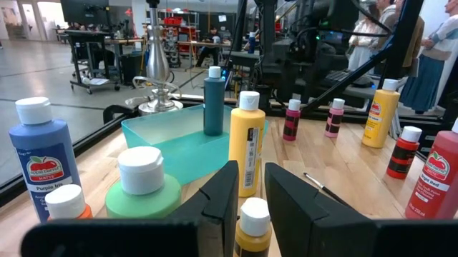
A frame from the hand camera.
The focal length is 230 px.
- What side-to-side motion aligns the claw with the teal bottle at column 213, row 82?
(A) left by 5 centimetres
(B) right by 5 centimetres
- A
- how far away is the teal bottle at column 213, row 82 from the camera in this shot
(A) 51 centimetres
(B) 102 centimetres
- A
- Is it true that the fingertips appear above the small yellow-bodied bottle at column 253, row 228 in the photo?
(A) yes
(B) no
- A
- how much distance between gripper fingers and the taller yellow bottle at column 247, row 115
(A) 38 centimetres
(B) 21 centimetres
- B
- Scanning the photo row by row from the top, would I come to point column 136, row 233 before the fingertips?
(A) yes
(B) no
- B
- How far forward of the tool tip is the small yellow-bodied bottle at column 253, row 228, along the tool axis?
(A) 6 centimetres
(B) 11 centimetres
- A
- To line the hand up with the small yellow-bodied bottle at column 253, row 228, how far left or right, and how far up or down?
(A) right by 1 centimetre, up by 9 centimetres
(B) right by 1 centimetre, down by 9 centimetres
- B
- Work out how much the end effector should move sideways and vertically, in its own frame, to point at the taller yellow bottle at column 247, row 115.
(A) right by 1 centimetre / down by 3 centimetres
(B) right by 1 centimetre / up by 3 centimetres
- A
